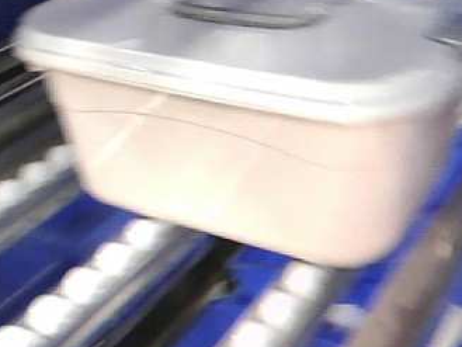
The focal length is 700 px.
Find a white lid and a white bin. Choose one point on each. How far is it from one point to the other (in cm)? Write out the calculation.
White lid: pixel (313, 41), depth ≈ 43.9 cm
White bin: pixel (267, 104), depth ≈ 40.4 cm
Difference across the image ≈ 5.6 cm
Depth difference = 43.9 - 40.4 = 3.5 cm
Distance = √(difference across the image² + depth difference²) = √(5.6² + 3.5²) = 6.6 cm
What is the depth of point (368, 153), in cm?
41.4
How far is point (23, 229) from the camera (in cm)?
64.3
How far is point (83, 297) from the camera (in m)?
0.509
